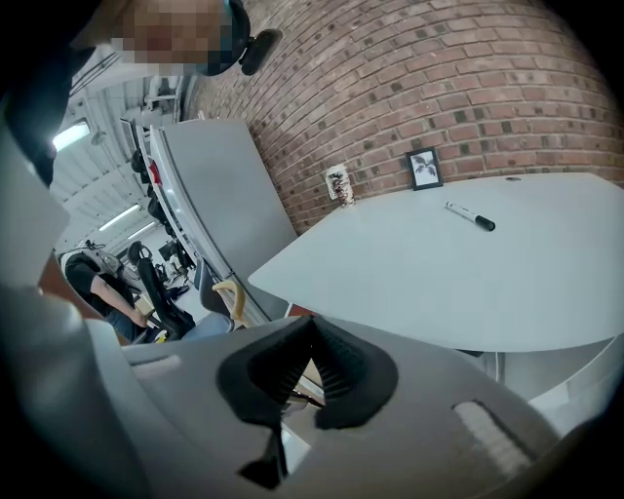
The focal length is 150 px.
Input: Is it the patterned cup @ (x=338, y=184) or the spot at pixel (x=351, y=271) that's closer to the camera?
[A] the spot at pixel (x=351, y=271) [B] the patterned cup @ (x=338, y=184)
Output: A
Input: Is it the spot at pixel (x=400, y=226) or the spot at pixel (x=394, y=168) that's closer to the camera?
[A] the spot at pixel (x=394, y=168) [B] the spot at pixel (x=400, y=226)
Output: B
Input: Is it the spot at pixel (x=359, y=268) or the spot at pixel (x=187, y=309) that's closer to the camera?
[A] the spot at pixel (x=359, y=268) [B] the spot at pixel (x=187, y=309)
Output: A
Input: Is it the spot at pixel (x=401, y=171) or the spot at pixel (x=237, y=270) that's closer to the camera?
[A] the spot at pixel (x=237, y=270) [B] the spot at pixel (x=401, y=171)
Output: B
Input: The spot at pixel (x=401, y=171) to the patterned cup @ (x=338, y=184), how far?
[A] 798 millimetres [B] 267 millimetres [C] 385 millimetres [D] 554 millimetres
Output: B
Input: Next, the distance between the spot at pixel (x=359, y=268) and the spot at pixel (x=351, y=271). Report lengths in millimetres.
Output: 15 millimetres.
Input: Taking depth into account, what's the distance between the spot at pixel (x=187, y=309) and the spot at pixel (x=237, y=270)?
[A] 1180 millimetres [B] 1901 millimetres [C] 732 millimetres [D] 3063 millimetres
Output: D
